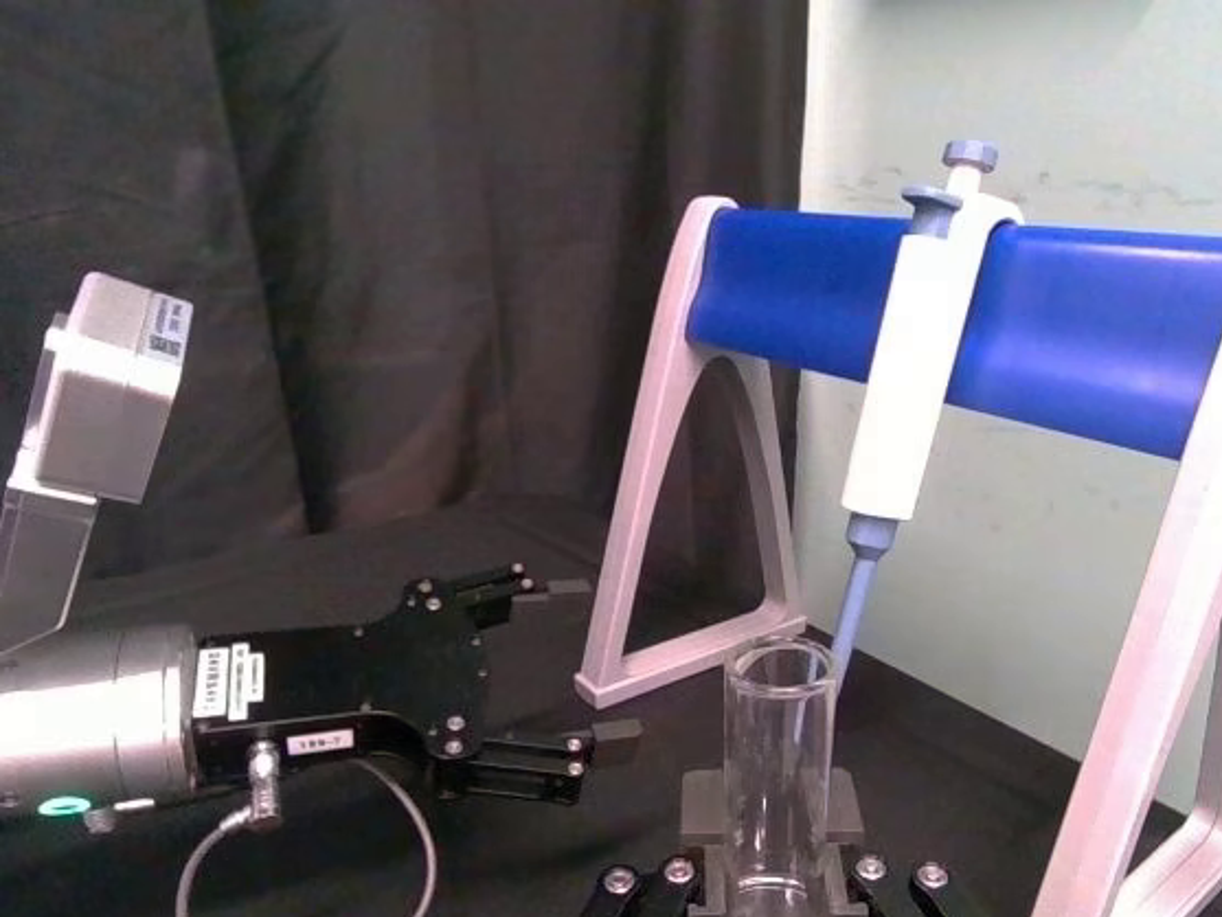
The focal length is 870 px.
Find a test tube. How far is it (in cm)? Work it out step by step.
Position in the image: (801, 689)
Edges: (727, 806), (826, 806)
Size in pixels = 826 − 727 = 99 px
Physical size ≈ 1.6 cm
Depth = focal length × physical size ÷ size in pixels = 870 × 1.6 ÷ 99 = 14.1 cm
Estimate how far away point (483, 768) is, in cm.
30.7
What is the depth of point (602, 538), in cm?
71.7
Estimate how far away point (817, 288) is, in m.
0.385
